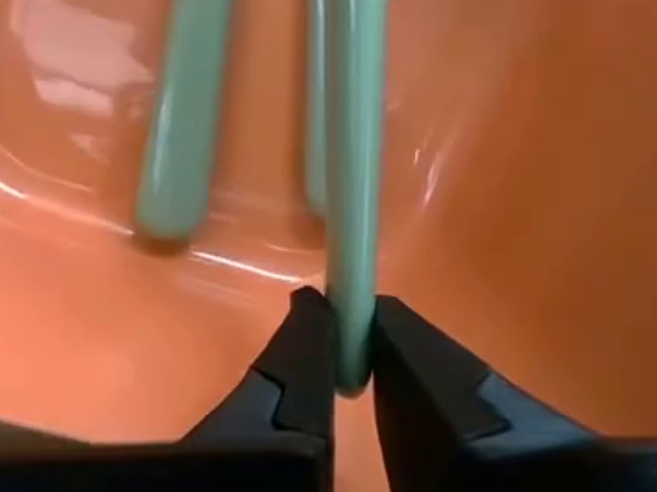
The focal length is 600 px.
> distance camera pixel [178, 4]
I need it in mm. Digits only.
161
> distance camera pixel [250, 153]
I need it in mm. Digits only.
181
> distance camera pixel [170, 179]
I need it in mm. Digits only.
177
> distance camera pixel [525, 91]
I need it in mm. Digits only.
173
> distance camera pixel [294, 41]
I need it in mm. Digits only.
170
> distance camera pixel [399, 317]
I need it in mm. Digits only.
94
